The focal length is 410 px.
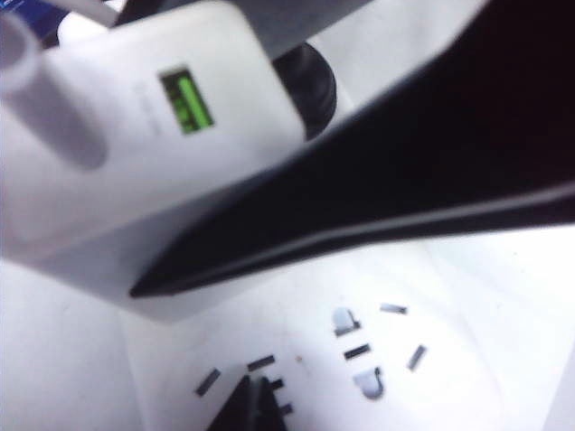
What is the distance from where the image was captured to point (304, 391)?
0.11m

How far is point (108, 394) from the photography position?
13.3cm

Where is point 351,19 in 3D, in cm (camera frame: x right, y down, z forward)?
(2.9, -9.0, 18.8)

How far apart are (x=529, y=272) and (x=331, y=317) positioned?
0.264 ft

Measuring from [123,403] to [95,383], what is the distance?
0.038ft

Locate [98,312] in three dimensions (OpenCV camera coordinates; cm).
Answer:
(-6.5, 3.3, 14.3)

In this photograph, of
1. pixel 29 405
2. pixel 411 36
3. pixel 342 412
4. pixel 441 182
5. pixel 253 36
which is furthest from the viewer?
pixel 411 36

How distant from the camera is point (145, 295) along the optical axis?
7.1cm

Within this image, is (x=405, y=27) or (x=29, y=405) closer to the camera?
(x=29, y=405)

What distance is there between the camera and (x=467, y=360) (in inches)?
4.39

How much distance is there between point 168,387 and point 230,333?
2.1 centimetres

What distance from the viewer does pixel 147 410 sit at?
10.9 cm

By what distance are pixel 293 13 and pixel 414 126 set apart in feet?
0.16

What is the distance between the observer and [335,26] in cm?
18.6

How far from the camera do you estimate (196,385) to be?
11.1 cm

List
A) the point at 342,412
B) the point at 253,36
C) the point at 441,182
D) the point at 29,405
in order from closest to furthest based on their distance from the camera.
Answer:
1. the point at 441,182
2. the point at 253,36
3. the point at 342,412
4. the point at 29,405

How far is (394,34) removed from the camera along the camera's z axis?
185 mm

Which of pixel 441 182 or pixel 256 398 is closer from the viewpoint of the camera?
pixel 441 182

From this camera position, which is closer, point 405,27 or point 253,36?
point 253,36

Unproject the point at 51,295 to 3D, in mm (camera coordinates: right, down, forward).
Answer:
(-82, 28, 145)

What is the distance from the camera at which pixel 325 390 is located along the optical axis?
109 mm

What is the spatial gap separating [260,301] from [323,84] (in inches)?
2.86

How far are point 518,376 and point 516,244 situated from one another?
0.150ft
